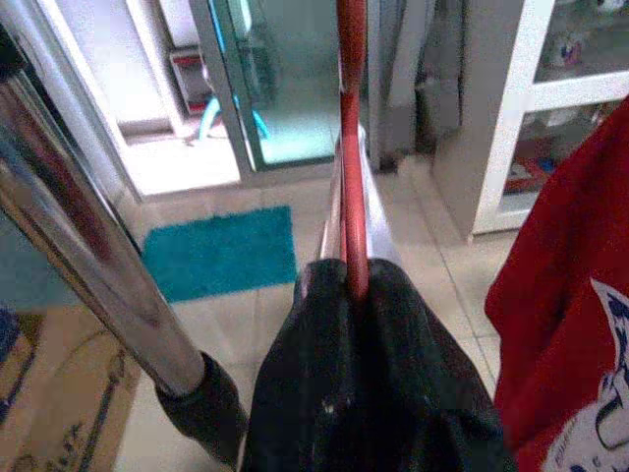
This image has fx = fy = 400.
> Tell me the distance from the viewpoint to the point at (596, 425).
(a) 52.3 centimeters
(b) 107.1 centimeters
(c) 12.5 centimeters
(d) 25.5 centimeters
(d)
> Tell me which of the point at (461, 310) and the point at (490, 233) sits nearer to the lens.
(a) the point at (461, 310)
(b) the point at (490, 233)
(a)
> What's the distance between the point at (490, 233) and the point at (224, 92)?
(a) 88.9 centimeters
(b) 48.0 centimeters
(a)
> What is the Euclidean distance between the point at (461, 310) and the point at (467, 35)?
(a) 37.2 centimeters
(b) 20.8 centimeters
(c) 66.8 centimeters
(c)
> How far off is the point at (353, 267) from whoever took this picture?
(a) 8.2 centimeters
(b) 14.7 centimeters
(a)
